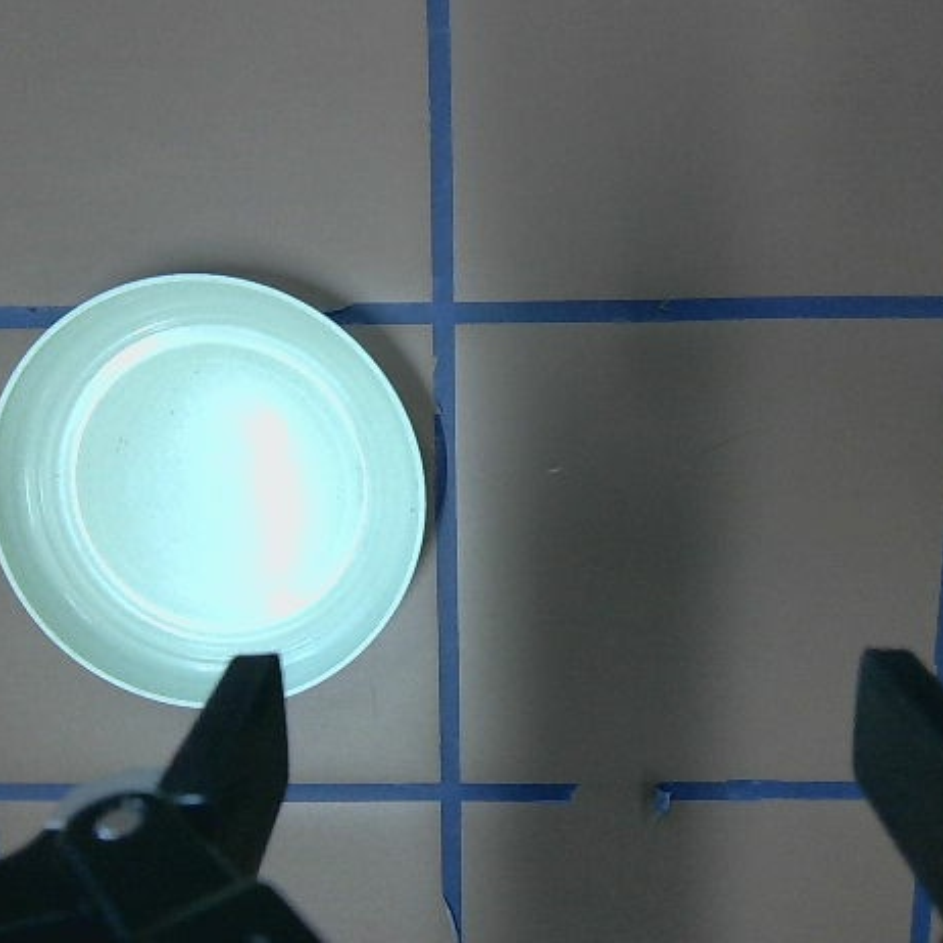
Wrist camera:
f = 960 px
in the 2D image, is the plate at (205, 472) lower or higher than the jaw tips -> higher
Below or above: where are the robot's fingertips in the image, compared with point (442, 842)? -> above
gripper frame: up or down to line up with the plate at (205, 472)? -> down
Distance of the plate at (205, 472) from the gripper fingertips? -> 12.5 in
